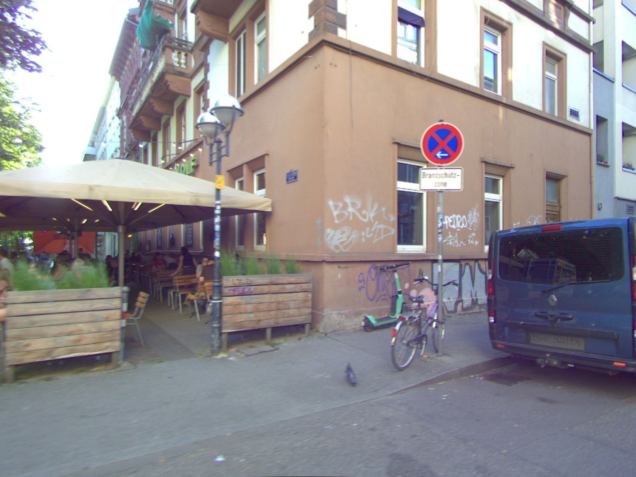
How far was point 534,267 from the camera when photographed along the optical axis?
5382 mm

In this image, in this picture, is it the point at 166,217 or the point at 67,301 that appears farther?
the point at 166,217

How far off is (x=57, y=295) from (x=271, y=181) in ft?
15.7

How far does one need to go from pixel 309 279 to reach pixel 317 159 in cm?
207

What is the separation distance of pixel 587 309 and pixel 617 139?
13150mm

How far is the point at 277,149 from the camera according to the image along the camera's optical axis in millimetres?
8273

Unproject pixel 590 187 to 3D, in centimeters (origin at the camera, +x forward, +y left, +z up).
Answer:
(1298, -880, 159)

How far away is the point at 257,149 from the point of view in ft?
30.1

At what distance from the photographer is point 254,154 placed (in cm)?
913

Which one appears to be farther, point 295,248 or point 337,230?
point 295,248

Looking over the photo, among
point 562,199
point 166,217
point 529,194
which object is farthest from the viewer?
point 166,217

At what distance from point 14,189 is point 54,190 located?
0.51 metres

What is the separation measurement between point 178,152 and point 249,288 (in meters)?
11.0

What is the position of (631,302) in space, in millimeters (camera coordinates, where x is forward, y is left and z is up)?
(4255, -3317, -649)

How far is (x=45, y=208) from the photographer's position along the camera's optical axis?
1130 cm

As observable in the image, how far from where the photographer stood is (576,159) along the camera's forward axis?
12561 millimetres

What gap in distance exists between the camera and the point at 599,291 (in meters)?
4.46

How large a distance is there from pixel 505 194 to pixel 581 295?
623cm

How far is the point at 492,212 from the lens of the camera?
10635 millimetres

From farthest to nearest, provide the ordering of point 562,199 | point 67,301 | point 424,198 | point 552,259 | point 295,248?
point 562,199, point 424,198, point 295,248, point 552,259, point 67,301

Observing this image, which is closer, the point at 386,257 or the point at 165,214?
the point at 386,257

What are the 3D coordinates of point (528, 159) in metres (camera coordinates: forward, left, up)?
(10.88, -5.71, 2.07)

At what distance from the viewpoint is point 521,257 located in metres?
5.79
